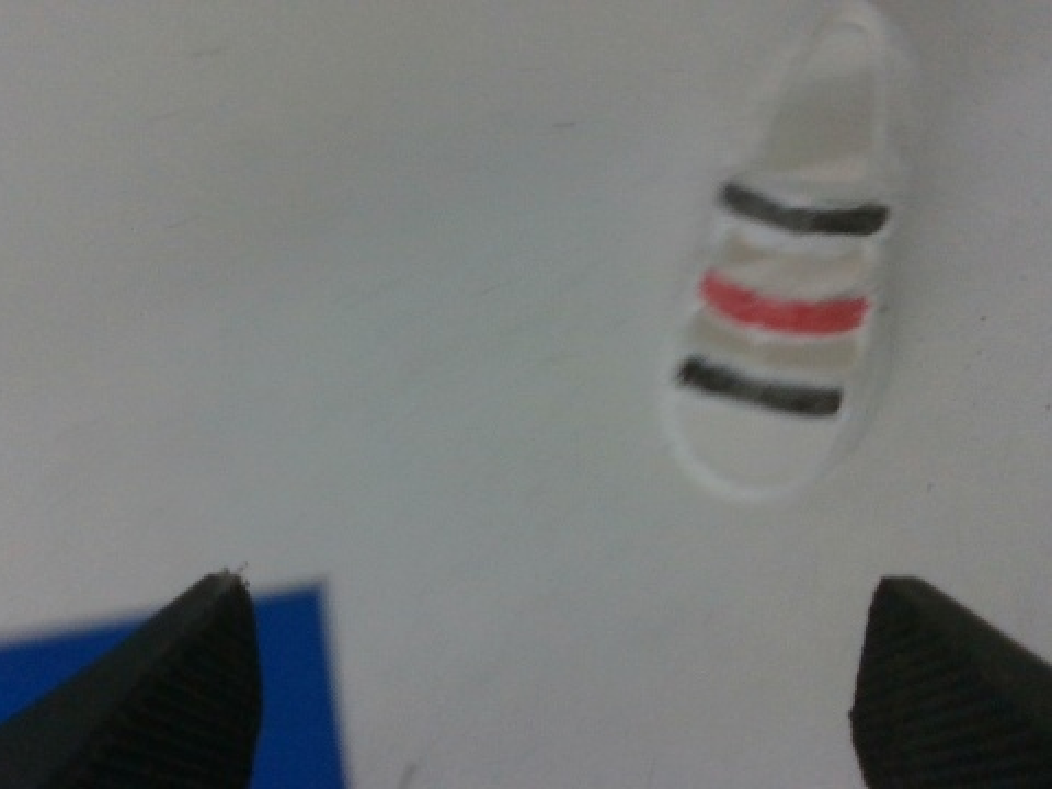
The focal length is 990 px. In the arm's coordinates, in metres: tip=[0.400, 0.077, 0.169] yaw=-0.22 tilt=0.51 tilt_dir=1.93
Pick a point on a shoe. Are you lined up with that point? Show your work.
Shoe: pixel (787, 286)
Going straight down, the gripper lands at: (702, 545)
Error right in the image ≈ 0.025 m
Error up in the image ≈ 0.068 m
Image right, in the arm's axes = (cos(yaw), sin(yaw)) = (cos(-0.22), sin(-0.22)) = (0.976, -0.218)
Image up, in the arm's axes = (-sin(yaw), cos(yaw)) = (0.218, 0.976)
Move = error right * image right + error up * image up = 0.025 * (0.976, -0.218) + 0.068 * (0.218, 0.976) = (0.039, 0.061) m
Goal = tip + move = (0.400, 0.077) + (0.039, 0.061) = (0.439, 0.138) m
Length of the move = sqrt(0.039^2 + 0.061^2) = 0.072 m
Lined up (within 0.02 m)? 0.072 >= 0.02, so no
